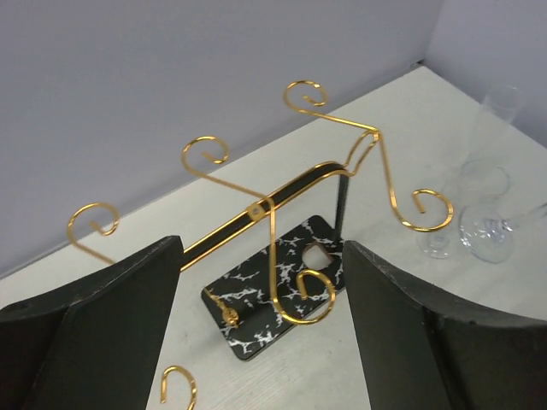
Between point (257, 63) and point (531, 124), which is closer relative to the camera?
point (257, 63)

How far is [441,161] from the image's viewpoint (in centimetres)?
70.3

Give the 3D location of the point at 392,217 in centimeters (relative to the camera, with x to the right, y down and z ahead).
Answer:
(23.1, 1.7, 64.2)

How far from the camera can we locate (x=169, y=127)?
605 mm

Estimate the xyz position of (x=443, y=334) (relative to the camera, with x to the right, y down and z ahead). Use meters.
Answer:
(0.031, 0.023, 0.061)

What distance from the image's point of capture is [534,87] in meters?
0.701

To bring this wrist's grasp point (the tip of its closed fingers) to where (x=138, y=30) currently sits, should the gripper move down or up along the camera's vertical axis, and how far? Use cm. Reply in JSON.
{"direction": "up", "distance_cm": 26.1}

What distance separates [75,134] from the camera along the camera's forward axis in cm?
51.4

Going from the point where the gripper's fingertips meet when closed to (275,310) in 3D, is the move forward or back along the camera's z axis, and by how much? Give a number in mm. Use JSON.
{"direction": "forward", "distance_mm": 397}

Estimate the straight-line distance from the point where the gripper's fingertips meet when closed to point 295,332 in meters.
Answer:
0.436

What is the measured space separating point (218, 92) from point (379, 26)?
386 mm

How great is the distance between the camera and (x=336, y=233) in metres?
0.558

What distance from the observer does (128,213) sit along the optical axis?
2.290 feet

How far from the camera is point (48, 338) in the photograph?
0.064 meters

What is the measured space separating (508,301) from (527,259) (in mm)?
93

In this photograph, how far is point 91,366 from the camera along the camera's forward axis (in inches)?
3.11

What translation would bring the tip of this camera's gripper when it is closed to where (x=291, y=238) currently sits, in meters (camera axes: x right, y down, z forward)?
(0.040, 0.037, 0.463)

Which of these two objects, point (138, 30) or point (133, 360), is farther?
point (138, 30)

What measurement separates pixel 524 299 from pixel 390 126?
1.397 feet

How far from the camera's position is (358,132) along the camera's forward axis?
76.1 centimetres

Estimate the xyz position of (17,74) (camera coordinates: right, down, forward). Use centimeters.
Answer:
(-31.8, -16.8, 41.5)

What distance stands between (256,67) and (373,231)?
37.2cm

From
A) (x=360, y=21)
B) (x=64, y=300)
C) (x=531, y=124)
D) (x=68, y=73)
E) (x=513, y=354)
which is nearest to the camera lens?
(x=513, y=354)

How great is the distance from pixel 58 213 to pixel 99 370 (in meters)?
0.628

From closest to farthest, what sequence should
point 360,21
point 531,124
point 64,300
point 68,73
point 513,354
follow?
point 513,354, point 64,300, point 68,73, point 360,21, point 531,124

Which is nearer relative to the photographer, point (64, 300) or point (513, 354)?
point (513, 354)

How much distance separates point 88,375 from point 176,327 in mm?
521
